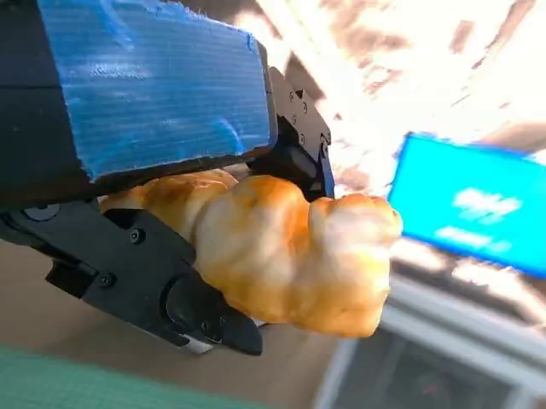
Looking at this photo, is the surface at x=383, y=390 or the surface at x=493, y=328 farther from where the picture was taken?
The surface at x=383, y=390

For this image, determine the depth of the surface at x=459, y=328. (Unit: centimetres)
95.1 cm

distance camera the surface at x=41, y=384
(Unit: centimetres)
32.1 cm

